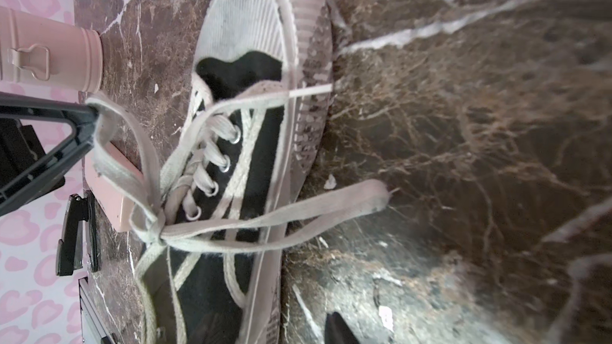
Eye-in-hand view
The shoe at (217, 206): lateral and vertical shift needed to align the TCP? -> 2.6 cm left and 1.7 cm up
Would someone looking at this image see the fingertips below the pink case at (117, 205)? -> yes
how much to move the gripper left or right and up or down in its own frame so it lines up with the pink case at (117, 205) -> 18.2 cm left and 7.7 cm down
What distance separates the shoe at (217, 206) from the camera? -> 13.1 cm
